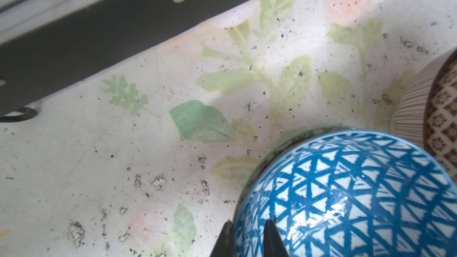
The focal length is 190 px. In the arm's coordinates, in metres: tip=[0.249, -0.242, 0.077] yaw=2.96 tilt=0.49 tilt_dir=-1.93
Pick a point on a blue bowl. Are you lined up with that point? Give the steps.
Blue bowl: at (350, 216)
Where the gripper would land: (241, 189)
Error right in the picture ≈ 0.075 m
Error up in the picture ≈ -0.010 m
Picture right, in the arm's axes = (cos(yaw), sin(yaw)) = (cos(2.96), sin(2.96)) = (-0.984, 0.181)
Picture up, in the arm's axes = (-sin(yaw), cos(yaw)) = (-0.181, -0.984)
Move = error right × picture right + error up × picture up = 0.075 × (-0.984, 0.181) + (-0.010) × (-0.181, -0.984) = (-0.072, 0.023) m
Goal = tip + move = (0.249, -0.242) + (-0.072, 0.023) = (0.177, -0.219) m
Distance to move = √((-0.072)² + 0.023²) = 0.076 m
Lined up (within 0.02 m)? 0.076 ≥ 0.02, so no
